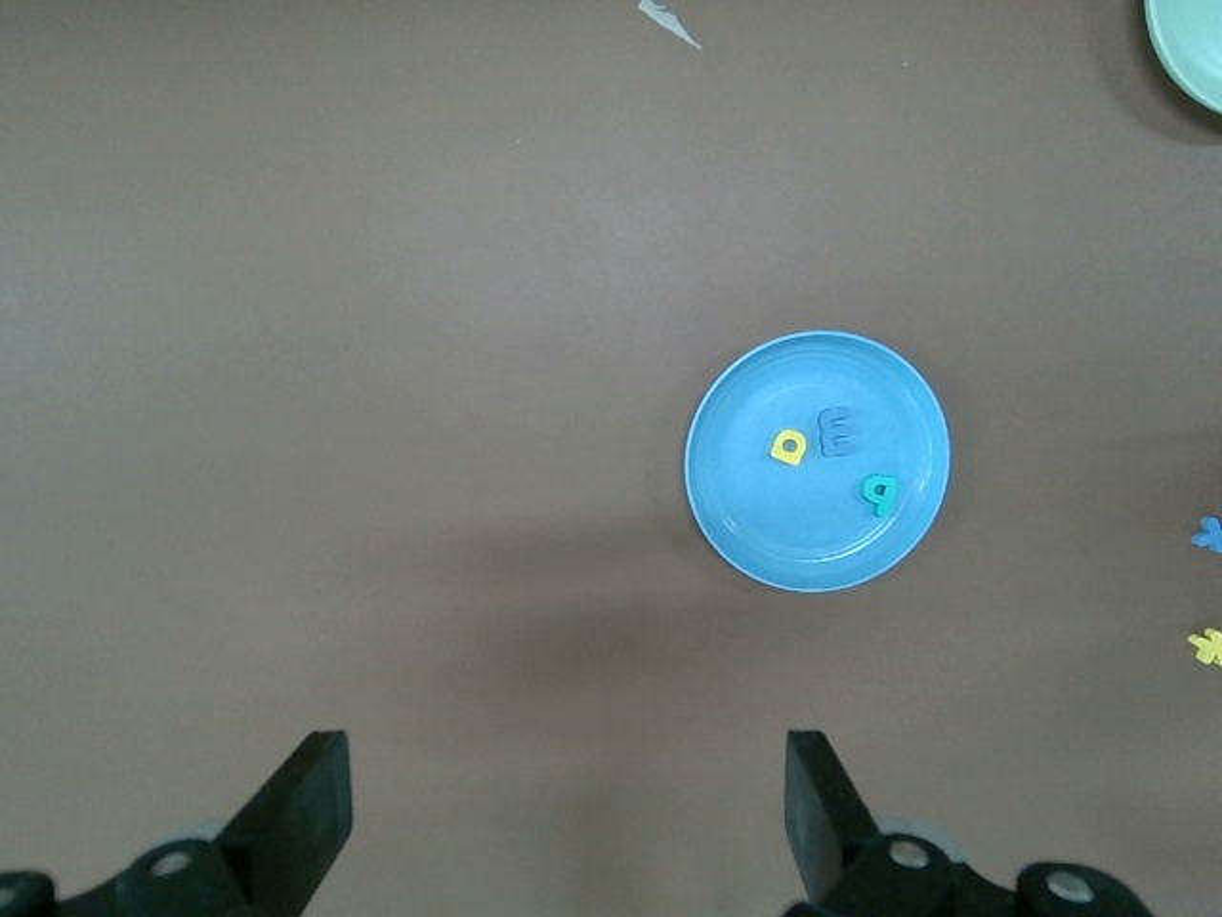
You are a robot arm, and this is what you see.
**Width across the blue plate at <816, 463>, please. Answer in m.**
Around 0.195 m

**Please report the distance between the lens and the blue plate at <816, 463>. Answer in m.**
Around 0.567 m

